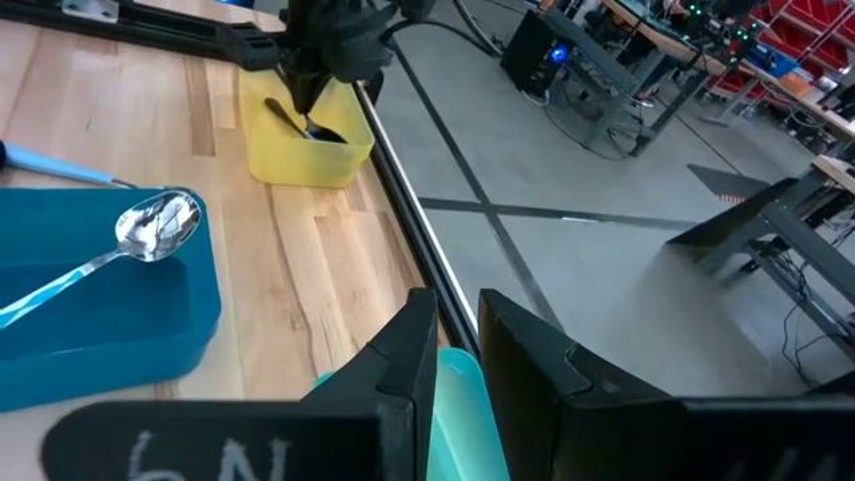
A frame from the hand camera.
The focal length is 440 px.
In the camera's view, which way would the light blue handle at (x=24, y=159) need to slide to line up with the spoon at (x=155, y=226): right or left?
right
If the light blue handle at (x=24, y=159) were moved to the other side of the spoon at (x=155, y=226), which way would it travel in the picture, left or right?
right
